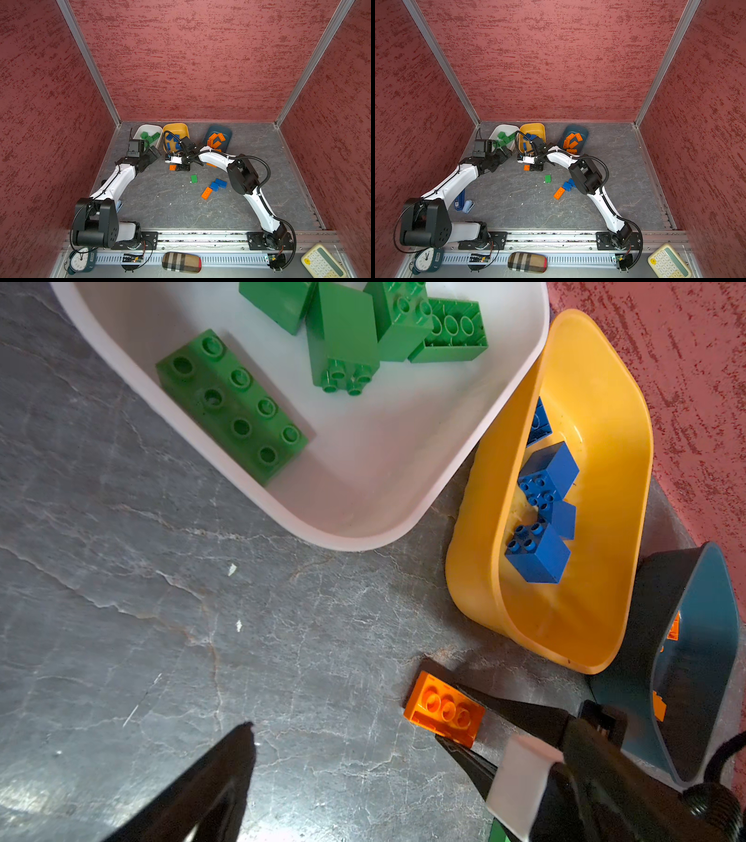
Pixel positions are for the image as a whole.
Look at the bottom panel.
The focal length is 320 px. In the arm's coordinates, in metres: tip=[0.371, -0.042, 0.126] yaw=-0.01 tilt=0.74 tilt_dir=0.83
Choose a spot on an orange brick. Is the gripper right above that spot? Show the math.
Orange brick: at (444, 711)
Spot straight below the gripper: (309, 659)
Offset right in the picture ≈ 0.096 m
Offset up in the picture ≈ -0.046 m
Picture right, in the arm's axes = (cos(yaw), sin(yaw)) = (cos(-0.01), sin(-0.01)) = (1.000, -0.010)
Picture up, in the arm's axes = (-sin(yaw), cos(yaw)) = (0.010, 1.000)
Move = offset right × picture right + offset up × picture up = 0.096 × (1.000, -0.010) + (-0.046) × (0.010, 1.000) = (0.096, -0.047) m
Target = tip + move = (0.371, -0.042) + (0.096, -0.047) = (0.467, -0.089) m
Length of the move = √(0.096² + (-0.047)²) = 0.107 m
Lined up (within 0.02 m)? 0.107 ≥ 0.02, so no
